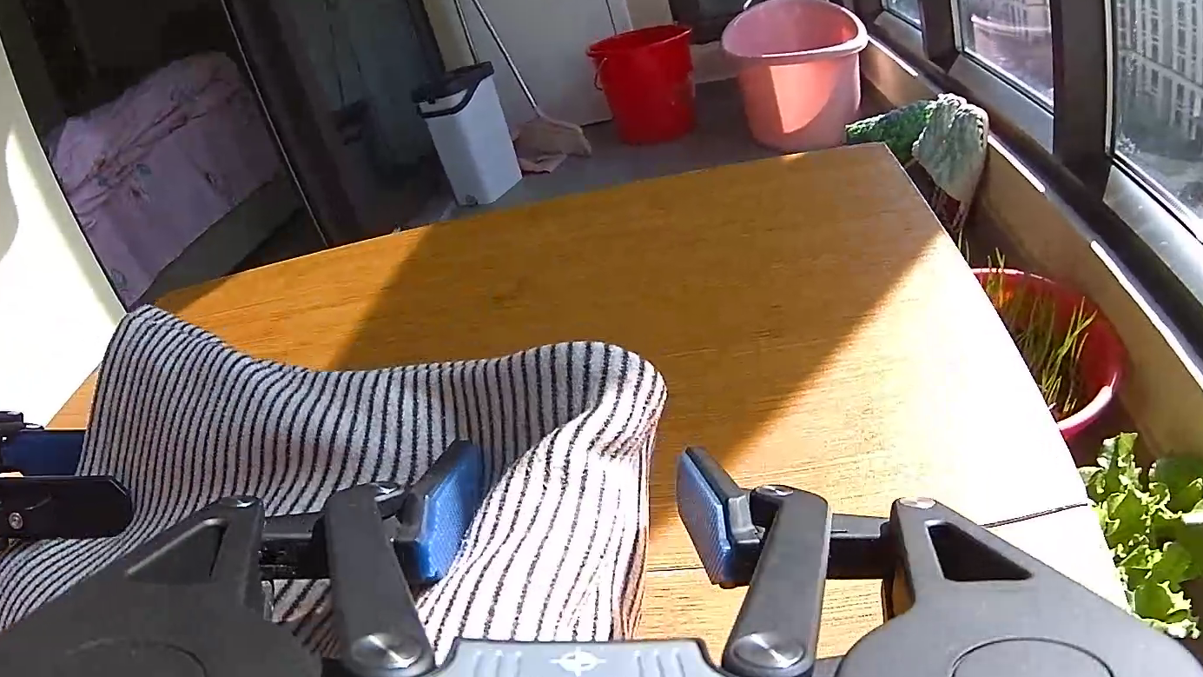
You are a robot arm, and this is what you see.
left or right: which way must the pink tub near 797,71 shift to be centred horizontally in the frame?
left
In terms of the image's left and right, which way does the pink tub near 797,71 go to reach the white bin near 467,132?
left
Is the red bucket near 645,80 too wide to fit between gripper fingers opened all the way to 60 cm? Answer yes or no.
no
what's the camera-frame offset from the red bucket near 645,80 to the white bin near 467,132 (left/right, up/down, forward/back)? [cm]
left: 52.8 / down: 19.1 / back: 8.6
